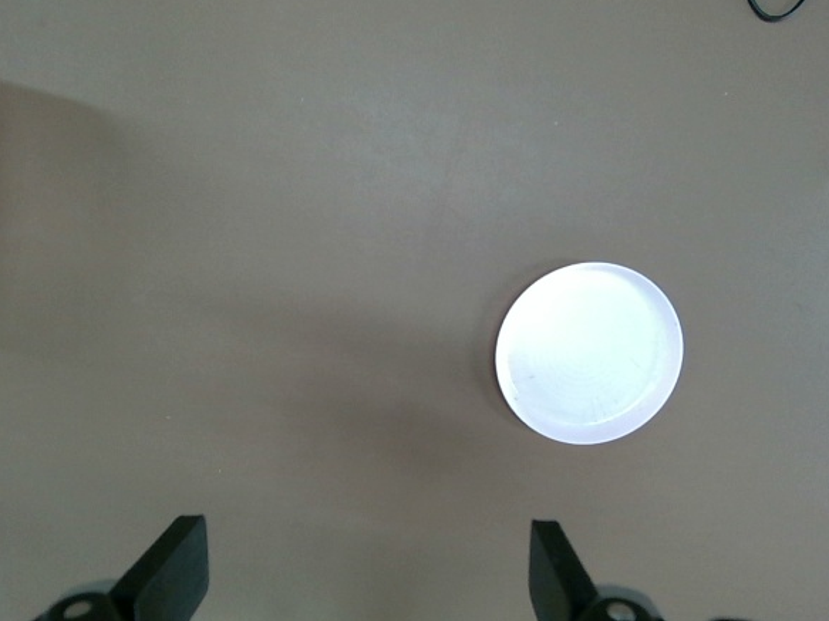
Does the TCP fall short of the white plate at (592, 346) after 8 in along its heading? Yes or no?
Yes
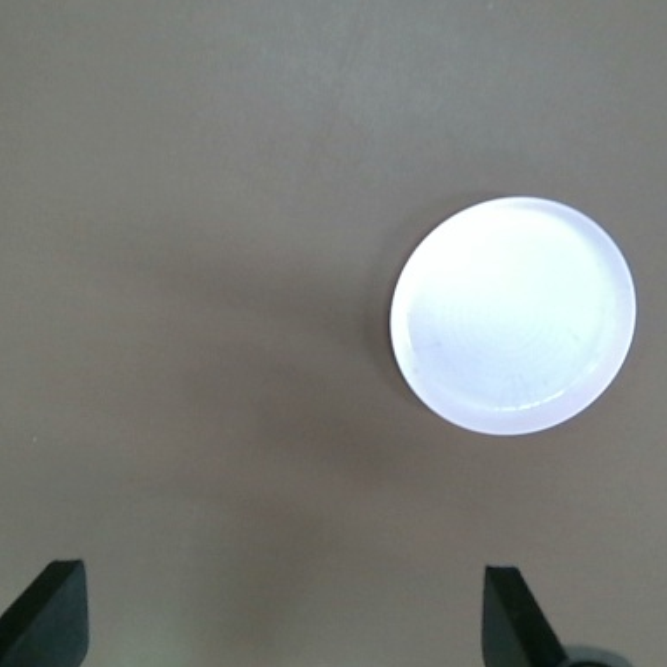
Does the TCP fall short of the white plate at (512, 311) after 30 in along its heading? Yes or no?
No
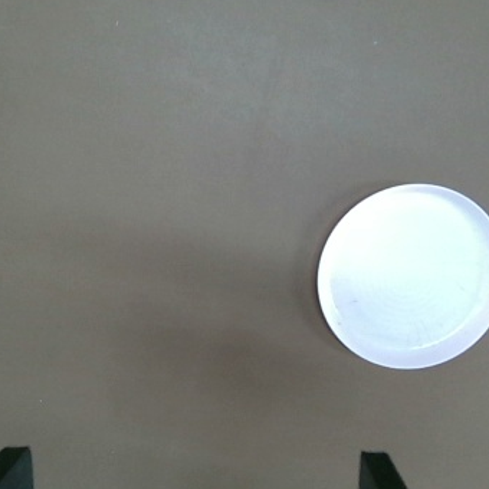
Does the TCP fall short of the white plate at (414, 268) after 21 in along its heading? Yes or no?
No
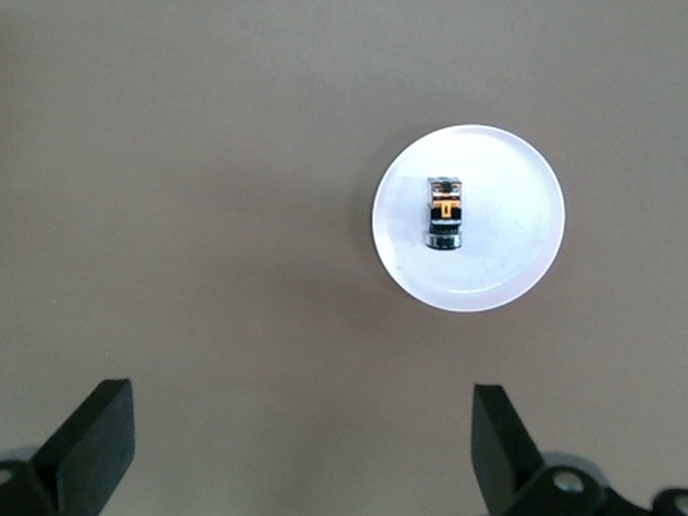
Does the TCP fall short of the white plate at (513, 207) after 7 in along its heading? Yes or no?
Yes
